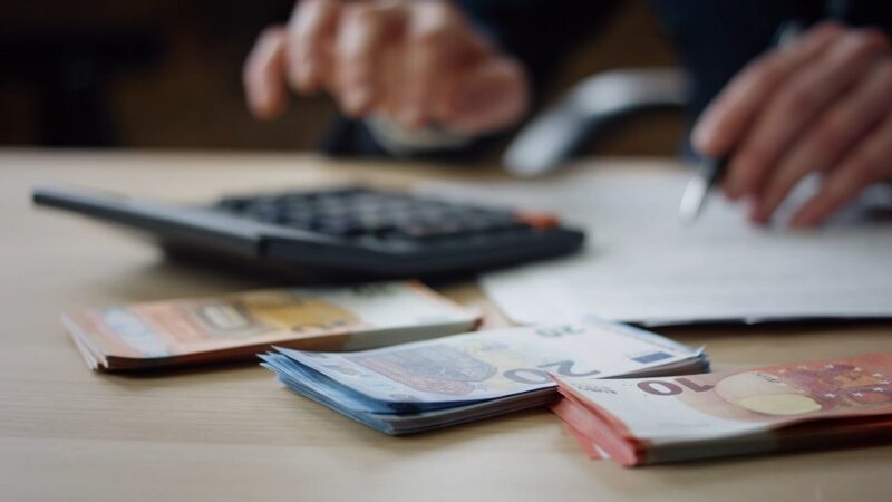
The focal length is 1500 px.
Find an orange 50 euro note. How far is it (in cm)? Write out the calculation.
Location: (263, 325)
Edges: (76, 338), (474, 311)
Size in the image = sqrt((474 - 76)^2 + (338 - 311)^2) = 399 px
Real size: about 12.0 cm
Distance = focal length * real size / size in the image = 1500 * 12.0 / 399 = 45.1 cm
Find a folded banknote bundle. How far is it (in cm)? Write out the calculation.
Location: (475, 373)
Edges: (291, 389), (699, 349)
Size in the image = sqrt((699 - 291)^2 + (389 - 349)^2) = 410 px
Real size: about 11.2 cm
Distance = focal length * real size / size in the image = 1500 * 11.2 / 410 = 41.0 cm
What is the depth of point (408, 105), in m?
0.84
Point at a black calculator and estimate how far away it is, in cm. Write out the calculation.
Location: (337, 231)
Edges: (34, 200), (578, 244)
Size in the image = sqrt((578 - 34)^2 + (244 - 200)^2) = 546 px
Real size: about 19.4 cm
Distance = focal length * real size / size in the image = 1500 * 19.4 / 546 = 53.3 cm
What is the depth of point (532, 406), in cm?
39.9
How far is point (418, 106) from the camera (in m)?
0.84
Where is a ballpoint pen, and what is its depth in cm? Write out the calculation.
Location: (720, 164)
Edges: (682, 222), (796, 21)
Size in the image = sqrt((796 - 682)^2 + (222 - 21)^2) = 231 px
Real size: about 10.7 cm
Distance = focal length * real size / size in the image = 1500 * 10.7 / 231 = 69.5 cm
